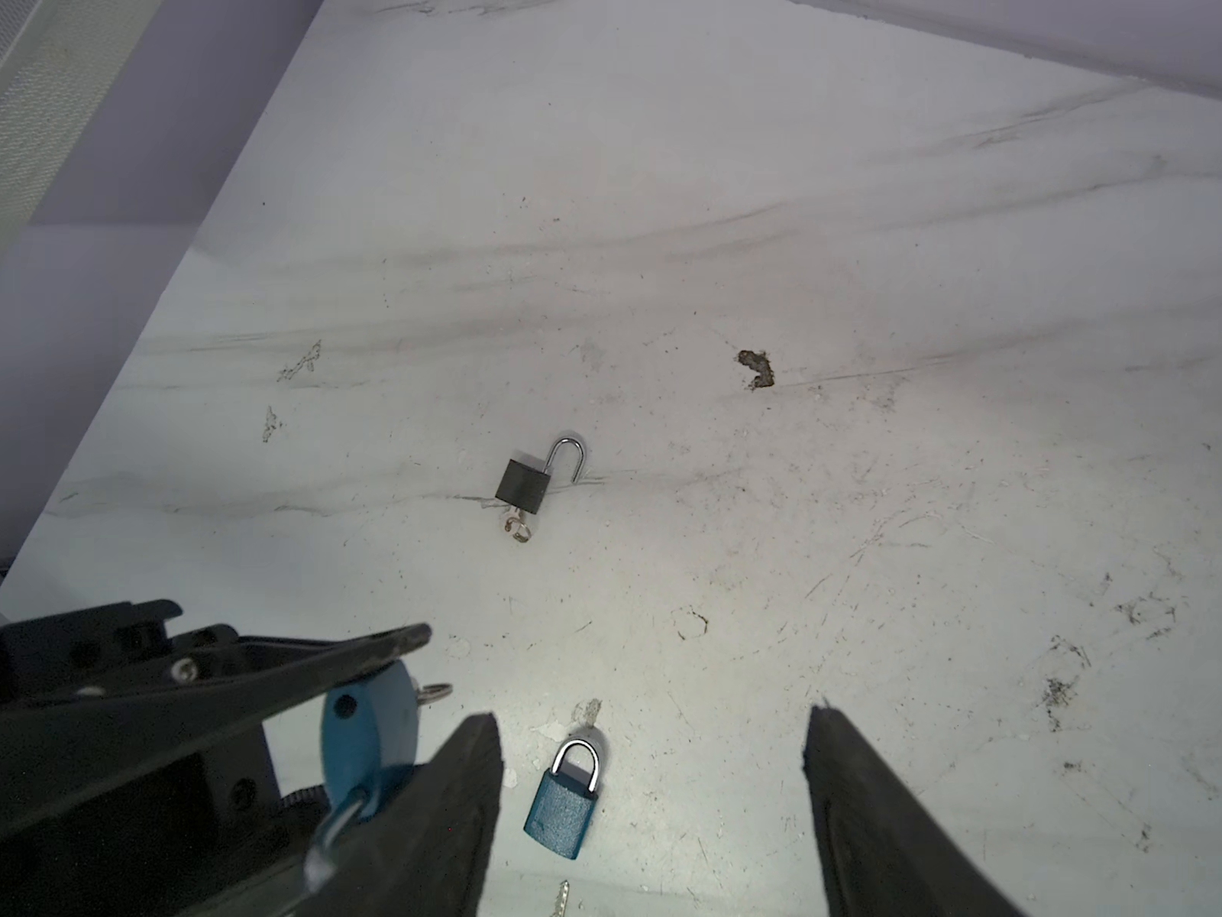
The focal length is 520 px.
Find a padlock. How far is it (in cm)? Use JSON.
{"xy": [557, 823], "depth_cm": 31.7}
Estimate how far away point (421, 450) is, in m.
0.396
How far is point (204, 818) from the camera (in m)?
0.110
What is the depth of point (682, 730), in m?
0.328
